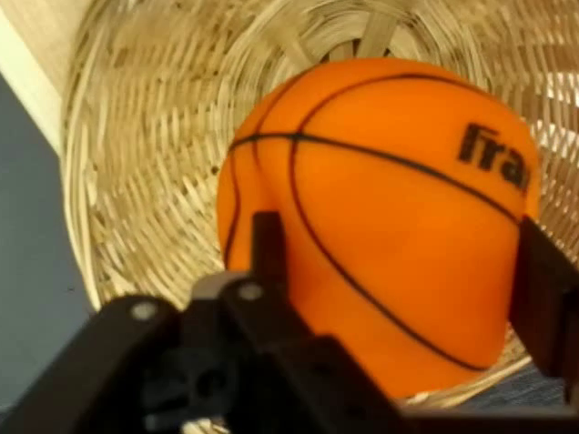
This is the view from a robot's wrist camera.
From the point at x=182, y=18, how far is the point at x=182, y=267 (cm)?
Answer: 9.7
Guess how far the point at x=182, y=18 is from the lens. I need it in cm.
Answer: 21.5
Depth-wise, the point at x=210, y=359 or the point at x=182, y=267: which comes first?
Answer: point at x=210, y=359
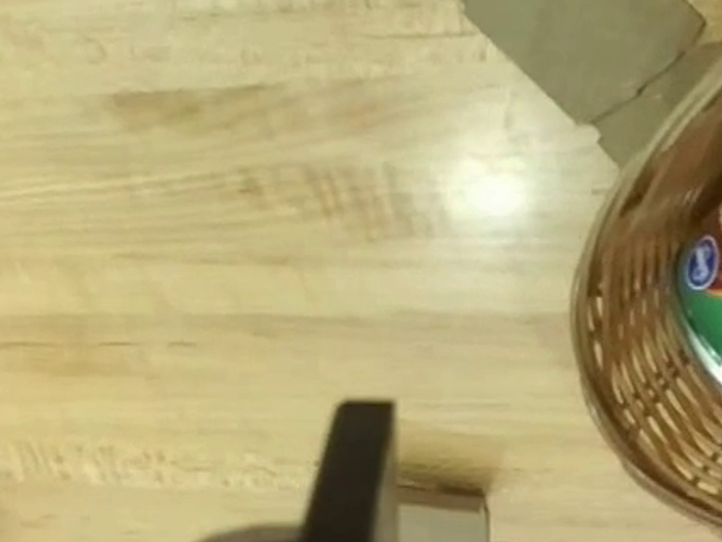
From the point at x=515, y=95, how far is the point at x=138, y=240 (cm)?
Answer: 13.7
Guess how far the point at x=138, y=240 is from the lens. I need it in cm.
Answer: 40.4
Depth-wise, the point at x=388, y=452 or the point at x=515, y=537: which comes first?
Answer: point at x=388, y=452
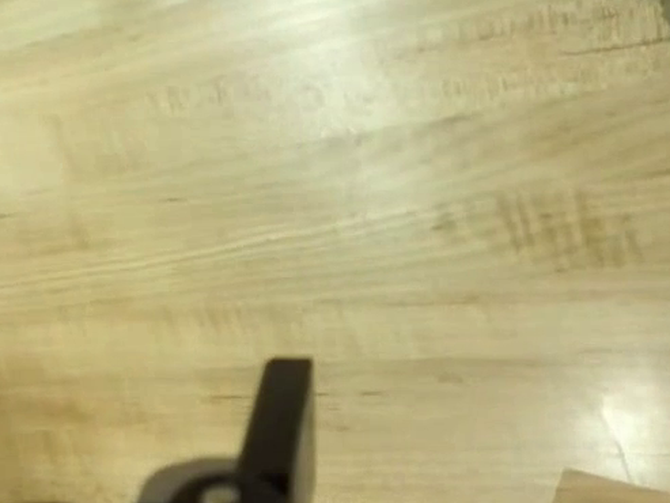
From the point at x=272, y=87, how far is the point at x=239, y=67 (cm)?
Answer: 1.3
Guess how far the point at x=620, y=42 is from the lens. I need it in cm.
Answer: 27.1
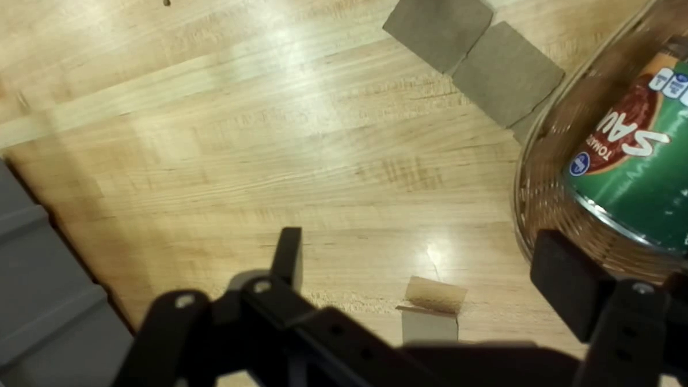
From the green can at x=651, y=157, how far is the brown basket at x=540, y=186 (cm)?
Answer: 5.7
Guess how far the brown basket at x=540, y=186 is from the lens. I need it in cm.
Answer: 22.6
